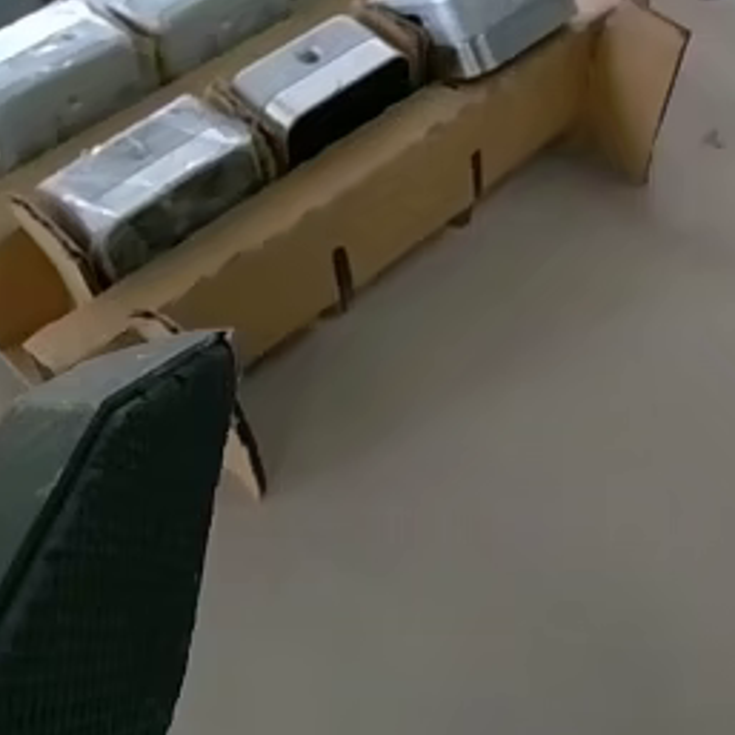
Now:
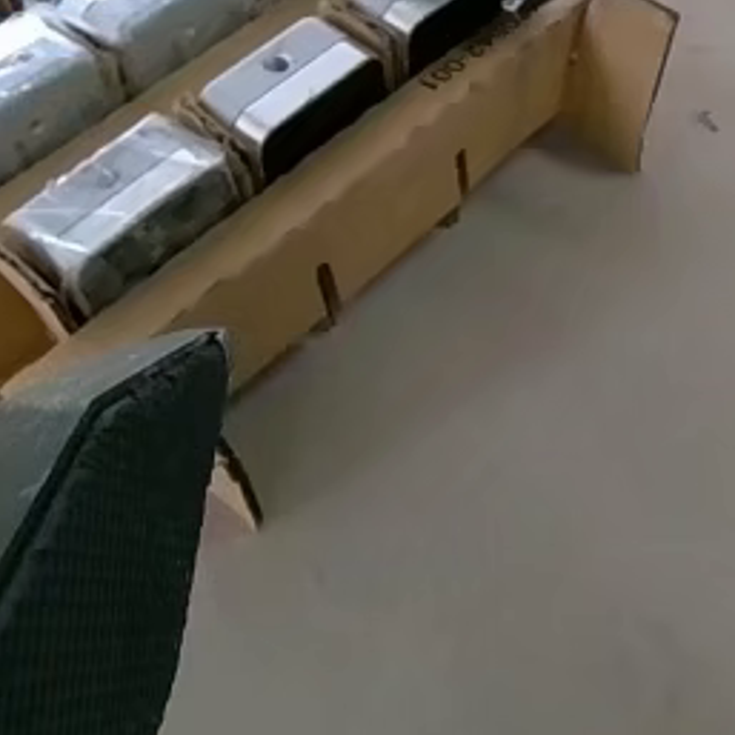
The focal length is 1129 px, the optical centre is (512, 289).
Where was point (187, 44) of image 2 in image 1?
[222, 36]
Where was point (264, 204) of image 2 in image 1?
[286, 186]
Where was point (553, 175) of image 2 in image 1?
[564, 183]
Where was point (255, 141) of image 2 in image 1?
[282, 126]
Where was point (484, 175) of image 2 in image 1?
[498, 179]
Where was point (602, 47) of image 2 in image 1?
[616, 60]
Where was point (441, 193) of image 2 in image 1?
[456, 191]
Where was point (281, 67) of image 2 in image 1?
[312, 59]
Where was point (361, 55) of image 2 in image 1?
[389, 52]
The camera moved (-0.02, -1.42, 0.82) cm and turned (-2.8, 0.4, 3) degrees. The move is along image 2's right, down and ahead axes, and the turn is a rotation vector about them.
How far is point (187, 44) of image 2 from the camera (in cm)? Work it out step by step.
Match in image 1: (222, 36)
Lens distortion: small
Corrected for the turn = (222, 36) rotated by (2.8, -0.4, -3) degrees = (196, -7)
Shift in y = -7 - 44 = -51 px
Pixels from centre = -7 - 289 = -296 px
Depth = (focal length × move down - pixels from centre × move ahead) / shift = (1129 × (-1.42) - (-296) × 0.82) / (-51) = (-1603.18 - (-242.72)) / (-51) = -1360.46 / (-51) = 26.7 cm
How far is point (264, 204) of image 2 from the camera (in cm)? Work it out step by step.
Match in image 1: (286, 186)
Lens distortion: small
Corrected for the turn = (286, 186) rotated by (2.8, -0.4, -3) degrees = (270, 142)
Shift in y = 142 - 204 = -62 px
Pixels from centre = 142 - 289 = -147 px
Depth = (focal length × move down - pixels from centre × move ahead) / shift = (1129 × (-1.42) - (-147) × 0.82) / (-62) = (-1603.18 - (-120.54)) / (-62) = -1482.64 / (-62) = 23.9 cm
